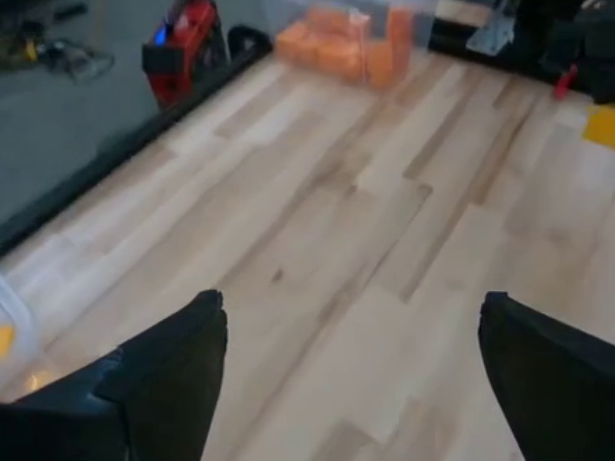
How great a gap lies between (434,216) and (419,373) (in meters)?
0.19

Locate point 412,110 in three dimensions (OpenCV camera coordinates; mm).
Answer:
(146, -168, 631)

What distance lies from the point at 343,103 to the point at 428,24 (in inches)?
6.85

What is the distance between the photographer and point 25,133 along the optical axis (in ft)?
6.73

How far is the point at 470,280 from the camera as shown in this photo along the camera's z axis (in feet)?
1.48

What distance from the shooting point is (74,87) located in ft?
7.41

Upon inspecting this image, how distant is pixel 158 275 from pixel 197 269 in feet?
0.14

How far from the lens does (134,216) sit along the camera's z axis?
0.54 m

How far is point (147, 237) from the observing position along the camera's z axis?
51.5cm

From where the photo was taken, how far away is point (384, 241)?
19.26 inches

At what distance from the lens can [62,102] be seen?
218.6 centimetres

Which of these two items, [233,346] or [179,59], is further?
[179,59]

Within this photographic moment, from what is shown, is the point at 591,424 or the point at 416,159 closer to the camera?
the point at 591,424

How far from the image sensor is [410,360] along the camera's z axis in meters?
0.40

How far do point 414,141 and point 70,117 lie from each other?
1.99 meters

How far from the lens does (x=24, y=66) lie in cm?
242.7

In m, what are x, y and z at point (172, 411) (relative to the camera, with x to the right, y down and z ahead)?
(-0.022, 0.030, 0.073)

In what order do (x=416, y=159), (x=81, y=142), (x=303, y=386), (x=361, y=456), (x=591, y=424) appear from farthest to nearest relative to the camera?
(x=81, y=142), (x=416, y=159), (x=303, y=386), (x=361, y=456), (x=591, y=424)

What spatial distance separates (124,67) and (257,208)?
7.141ft

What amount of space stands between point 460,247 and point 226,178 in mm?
290

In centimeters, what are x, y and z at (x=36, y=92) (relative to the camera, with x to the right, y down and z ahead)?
(-134.8, -68.8, 225.3)

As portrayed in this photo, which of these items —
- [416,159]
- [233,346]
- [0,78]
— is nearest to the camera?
[233,346]

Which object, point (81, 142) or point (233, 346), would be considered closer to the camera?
point (233, 346)
